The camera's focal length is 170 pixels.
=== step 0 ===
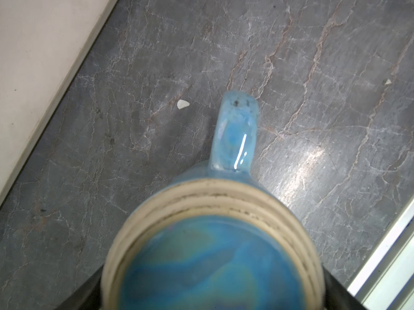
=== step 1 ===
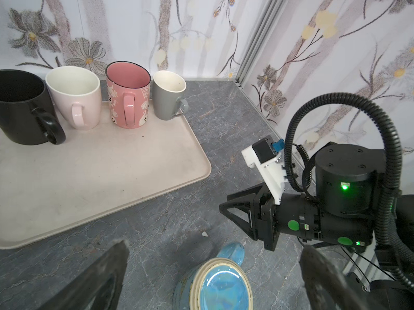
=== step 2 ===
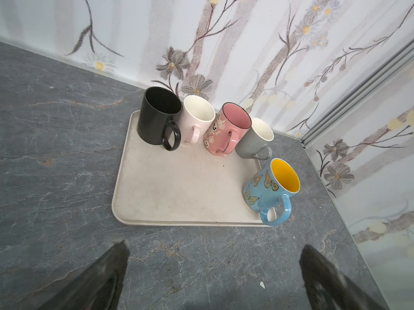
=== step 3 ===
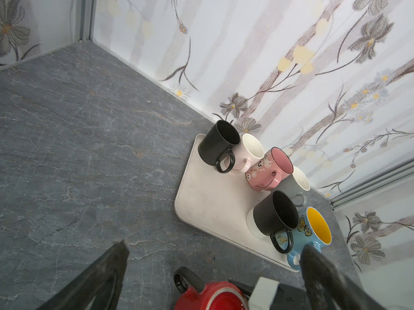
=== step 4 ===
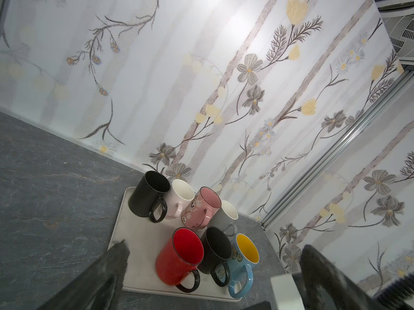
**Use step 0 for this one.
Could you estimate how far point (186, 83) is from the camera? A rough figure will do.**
7 in

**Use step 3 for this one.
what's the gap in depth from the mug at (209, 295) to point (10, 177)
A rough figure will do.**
2 in

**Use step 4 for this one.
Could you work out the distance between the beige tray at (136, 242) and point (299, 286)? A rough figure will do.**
16 in

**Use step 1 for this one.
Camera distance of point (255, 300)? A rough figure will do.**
13 in

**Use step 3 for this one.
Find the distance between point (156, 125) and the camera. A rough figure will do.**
19 in

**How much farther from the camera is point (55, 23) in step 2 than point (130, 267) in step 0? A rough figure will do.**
14 in

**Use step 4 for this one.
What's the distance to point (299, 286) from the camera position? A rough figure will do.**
5 in

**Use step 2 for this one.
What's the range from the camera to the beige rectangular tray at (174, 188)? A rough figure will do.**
15 in

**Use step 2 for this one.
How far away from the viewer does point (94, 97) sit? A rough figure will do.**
17 in

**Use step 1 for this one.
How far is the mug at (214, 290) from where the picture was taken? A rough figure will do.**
8 in

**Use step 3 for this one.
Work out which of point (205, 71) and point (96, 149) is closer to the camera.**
point (96, 149)

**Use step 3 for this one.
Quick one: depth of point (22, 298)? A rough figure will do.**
8 in

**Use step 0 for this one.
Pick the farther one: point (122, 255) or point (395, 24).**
point (395, 24)

